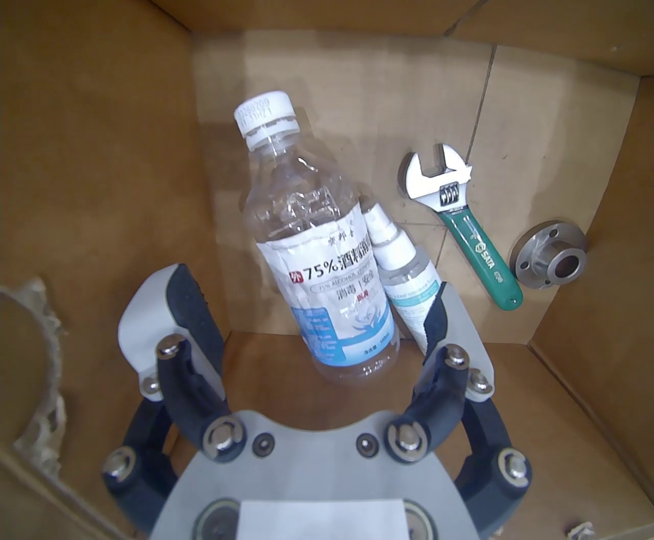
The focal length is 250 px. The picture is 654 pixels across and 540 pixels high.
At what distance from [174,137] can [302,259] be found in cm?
10.5

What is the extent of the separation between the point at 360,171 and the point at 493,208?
10.2 centimetres

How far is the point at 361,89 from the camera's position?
14.5 cm

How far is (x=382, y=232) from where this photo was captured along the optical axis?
0.159m

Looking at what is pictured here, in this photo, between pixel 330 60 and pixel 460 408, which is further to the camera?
pixel 330 60

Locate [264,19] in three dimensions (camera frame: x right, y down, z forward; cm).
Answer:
(-2.9, -13.5, 12.1)

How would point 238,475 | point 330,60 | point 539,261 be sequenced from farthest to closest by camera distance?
point 539,261 > point 330,60 > point 238,475

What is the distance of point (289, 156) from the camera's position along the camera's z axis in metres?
0.128

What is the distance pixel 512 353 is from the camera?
216 mm

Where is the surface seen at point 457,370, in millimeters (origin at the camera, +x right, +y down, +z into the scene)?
(44, 30, 75)

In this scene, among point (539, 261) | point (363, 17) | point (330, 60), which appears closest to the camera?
point (363, 17)

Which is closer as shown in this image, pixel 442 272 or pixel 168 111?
pixel 168 111

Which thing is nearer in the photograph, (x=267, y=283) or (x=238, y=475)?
(x=238, y=475)

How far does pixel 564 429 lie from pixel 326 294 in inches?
7.58

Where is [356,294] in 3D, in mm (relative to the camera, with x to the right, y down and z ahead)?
(23, 12, 143)

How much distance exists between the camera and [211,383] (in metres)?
0.084

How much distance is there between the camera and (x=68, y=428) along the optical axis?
0.085m

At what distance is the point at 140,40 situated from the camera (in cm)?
10.3

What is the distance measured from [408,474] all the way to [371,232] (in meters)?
0.130

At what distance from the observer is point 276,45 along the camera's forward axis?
0.448 feet

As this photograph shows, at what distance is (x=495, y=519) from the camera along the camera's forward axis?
0.172 ft

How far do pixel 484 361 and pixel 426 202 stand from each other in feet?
0.383

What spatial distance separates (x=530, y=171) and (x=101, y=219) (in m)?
0.251
